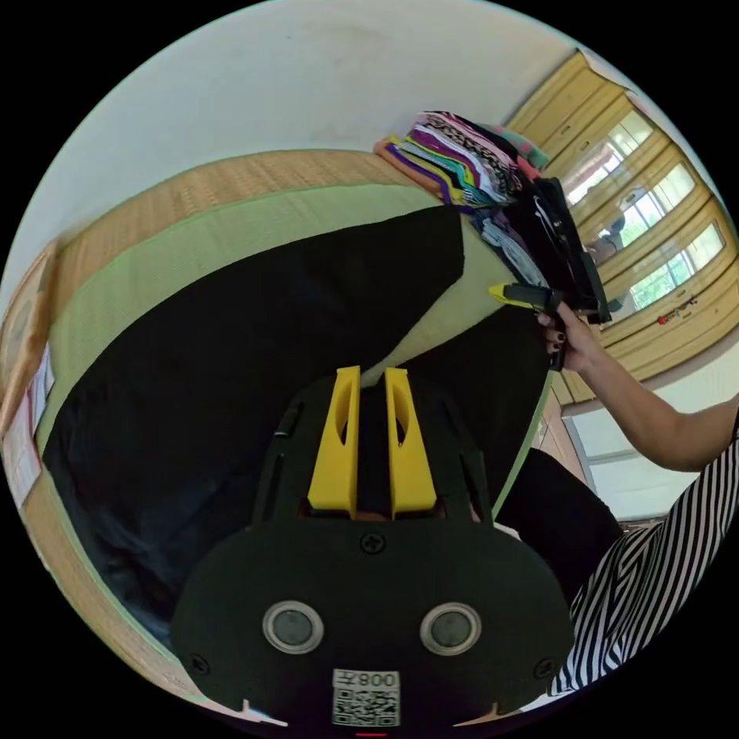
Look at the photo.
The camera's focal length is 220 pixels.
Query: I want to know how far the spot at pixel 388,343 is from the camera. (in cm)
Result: Seen from the camera, the spot at pixel 388,343 lies at a depth of 34.7 cm.
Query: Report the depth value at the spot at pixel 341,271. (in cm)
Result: The camera is separated from the spot at pixel 341,271 by 36.8 cm.
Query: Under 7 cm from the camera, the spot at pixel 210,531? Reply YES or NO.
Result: NO
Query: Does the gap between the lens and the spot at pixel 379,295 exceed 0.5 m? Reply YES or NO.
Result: NO
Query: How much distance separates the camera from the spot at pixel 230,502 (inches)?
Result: The estimated depth of the spot at pixel 230,502 from the camera is 7.5 in.
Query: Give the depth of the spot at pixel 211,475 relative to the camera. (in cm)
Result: Along the camera's viewing axis, the spot at pixel 211,475 is 19.6 cm out.
